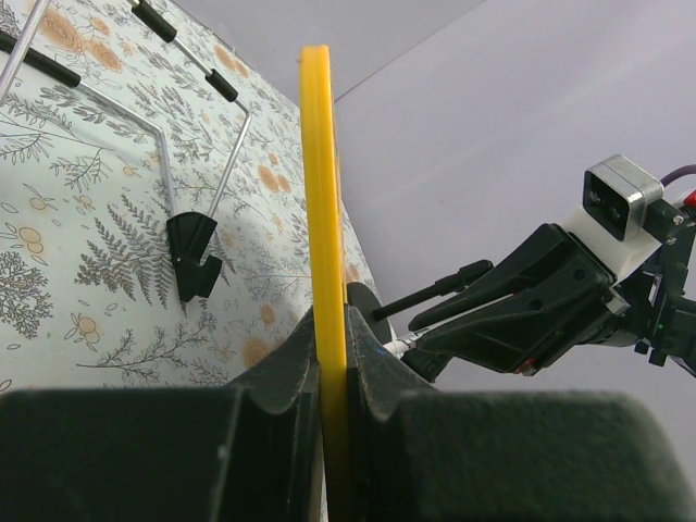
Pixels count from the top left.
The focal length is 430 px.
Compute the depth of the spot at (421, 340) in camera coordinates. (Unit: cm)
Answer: 29.2 cm
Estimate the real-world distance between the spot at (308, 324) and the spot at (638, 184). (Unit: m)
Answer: 0.235 m
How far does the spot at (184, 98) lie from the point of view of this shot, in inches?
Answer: 17.9 in
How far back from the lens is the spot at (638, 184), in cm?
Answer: 25.1 cm
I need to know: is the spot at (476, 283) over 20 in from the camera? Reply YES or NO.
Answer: NO
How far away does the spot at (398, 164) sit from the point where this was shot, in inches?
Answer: 31.1 in
